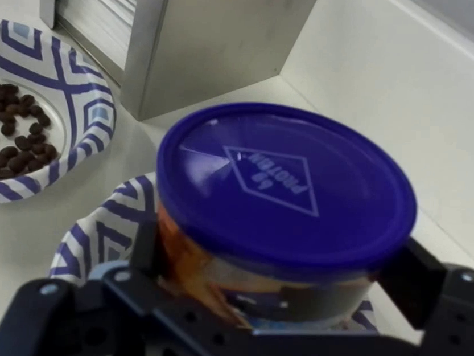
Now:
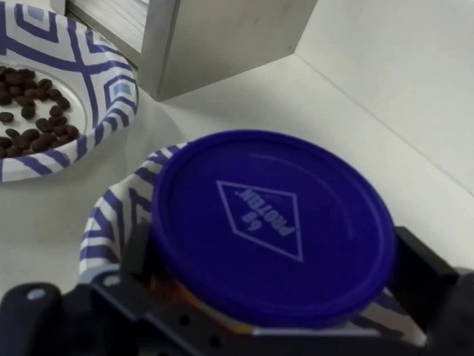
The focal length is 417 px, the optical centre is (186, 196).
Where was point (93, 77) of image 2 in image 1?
[74, 96]
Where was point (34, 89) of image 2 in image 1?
[16, 105]
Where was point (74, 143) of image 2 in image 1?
[47, 169]
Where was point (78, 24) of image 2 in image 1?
[62, 43]
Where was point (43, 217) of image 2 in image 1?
[14, 237]
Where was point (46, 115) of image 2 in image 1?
[25, 133]
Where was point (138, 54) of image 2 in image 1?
[121, 72]
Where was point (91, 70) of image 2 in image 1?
[73, 90]
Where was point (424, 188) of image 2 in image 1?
hidden
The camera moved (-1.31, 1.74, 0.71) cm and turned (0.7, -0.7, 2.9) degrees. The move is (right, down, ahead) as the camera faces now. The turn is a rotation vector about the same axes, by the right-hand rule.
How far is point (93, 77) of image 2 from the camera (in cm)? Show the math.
In image 1: (74, 96)
Lens distortion: small
With the camera's turn undone = (74, 96) rotated by (-0.7, 0.7, -2.9) degrees = (75, 107)
Parallax in y = 107 − 77 = 30 px
Pixels from centre = 107 − 196 = -89 px
Depth = (focal length × move down − pixels from centre × move ahead) ÷ parallax = (417 × 1.74 − (-89) × 0.71) ÷ 30 = (725.58 − (-63.19)) ÷ 30 = 788.77 ÷ 30 = 26.3 cm
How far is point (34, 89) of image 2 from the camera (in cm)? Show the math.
In image 1: (16, 105)
Lens distortion: small
With the camera's turn undone = (16, 105) rotated by (-0.7, 0.7, -2.9) degrees = (18, 119)
Parallax in y = 119 − 89 = 30 px
Pixels from centre = 119 − 196 = -77 px
Depth = (focal length × move down − pixels from centre × move ahead) ÷ parallax = (417 × 1.74 − (-77) × 0.71) ÷ 30 = (725.58 − (-54.67)) ÷ 30 = 780.25 ÷ 30 = 26.0 cm
